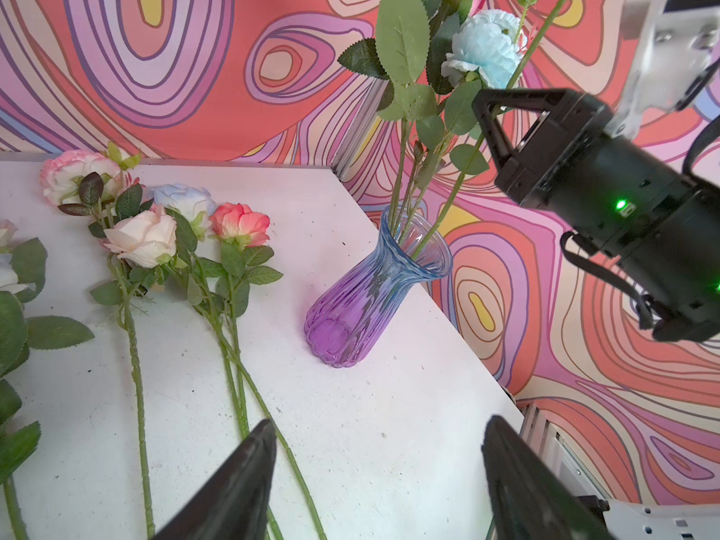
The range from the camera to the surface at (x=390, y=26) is 25.2 cm.
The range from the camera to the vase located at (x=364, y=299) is 37.4 cm.
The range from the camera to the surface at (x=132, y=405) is 30.7 cm.
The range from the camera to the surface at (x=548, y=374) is 61.8 cm.
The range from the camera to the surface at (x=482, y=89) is 24.2 cm.
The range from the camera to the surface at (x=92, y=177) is 37.4 cm.
